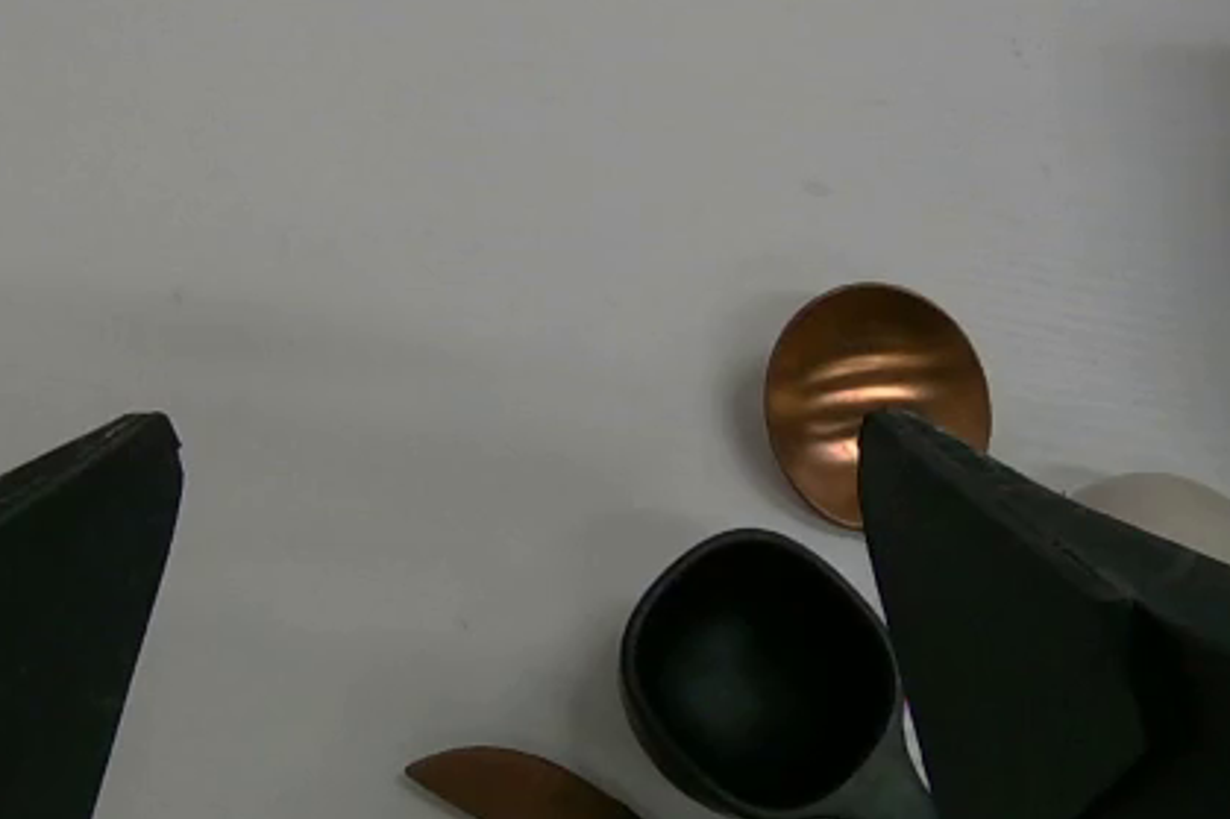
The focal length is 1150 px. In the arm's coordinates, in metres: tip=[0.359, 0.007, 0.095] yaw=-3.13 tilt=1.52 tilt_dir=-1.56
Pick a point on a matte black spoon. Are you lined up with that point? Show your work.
Matte black spoon: at (758, 670)
Where the gripper would land if lowered straight down: (501, 660)
Gap right in the picture: about 0.046 m
Gap up in the picture: about -0.006 m
Picture right, in the arm's axes = (cos(yaw), sin(yaw)) = (cos(-3.13), sin(-3.13)) = (-1.000, -0.012)
Picture up, in the arm's axes = (-sin(yaw), cos(yaw)) = (0.012, -1.000)
Move = gap right * picture right + gap up * picture up = 0.046 * (-1.000, -0.012) + (-0.006) * (0.012, -1.000) = (-0.046, 0.005) m
Goal = tip + move = (0.359, 0.007) + (-0.046, 0.005) = (0.313, 0.012) m
Distance to move = sqrt((-0.046)^2 + 0.005^2) = 0.046 m
Lined up (within 0.02 m)? 0.046 >= 0.02, so no
